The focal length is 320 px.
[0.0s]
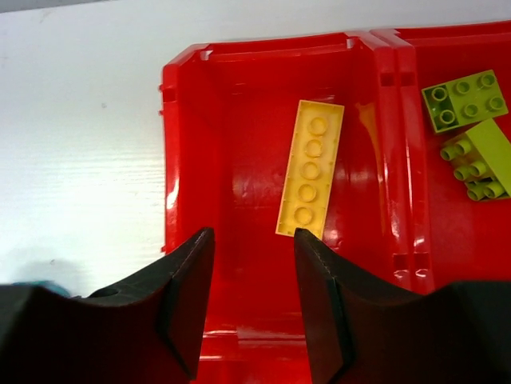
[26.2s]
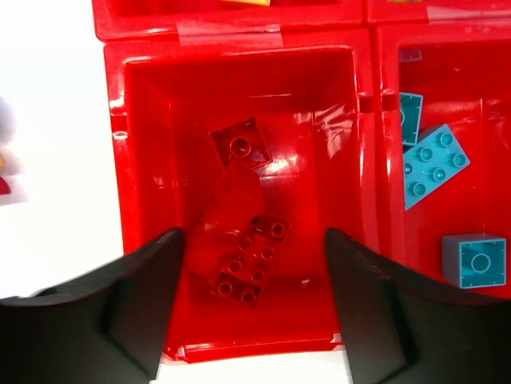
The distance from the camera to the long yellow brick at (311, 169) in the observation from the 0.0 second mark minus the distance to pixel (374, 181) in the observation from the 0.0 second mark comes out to 5.7 cm.
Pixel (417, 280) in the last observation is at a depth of 8.2 cm.
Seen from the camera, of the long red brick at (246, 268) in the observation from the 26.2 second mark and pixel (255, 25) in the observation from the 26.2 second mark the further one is the long red brick at (246, 268) in the observation from the 26.2 second mark.
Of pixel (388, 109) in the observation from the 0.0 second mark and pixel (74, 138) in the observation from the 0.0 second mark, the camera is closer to pixel (388, 109) in the observation from the 0.0 second mark.
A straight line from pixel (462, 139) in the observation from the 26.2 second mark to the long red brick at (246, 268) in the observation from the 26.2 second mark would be 17.4 cm long.
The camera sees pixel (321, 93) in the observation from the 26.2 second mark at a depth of 19.5 cm.
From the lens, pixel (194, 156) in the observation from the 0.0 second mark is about 18.2 cm away.
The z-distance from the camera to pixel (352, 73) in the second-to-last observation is 20.0 cm.
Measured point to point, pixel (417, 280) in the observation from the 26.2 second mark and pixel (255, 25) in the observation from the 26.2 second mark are 11.8 cm apart.
